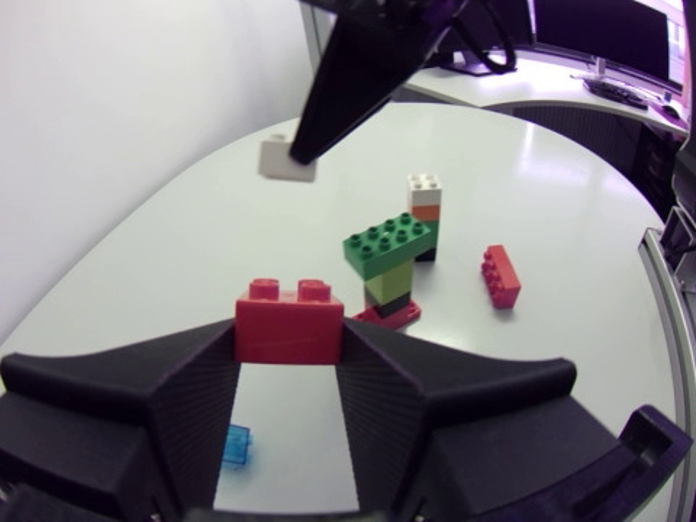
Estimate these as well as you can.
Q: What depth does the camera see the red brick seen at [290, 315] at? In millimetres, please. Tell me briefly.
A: Looks like 94 mm.
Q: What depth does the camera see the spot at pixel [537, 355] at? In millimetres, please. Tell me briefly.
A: Looks like 268 mm.
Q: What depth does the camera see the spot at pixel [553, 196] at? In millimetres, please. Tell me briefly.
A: Looks like 447 mm.
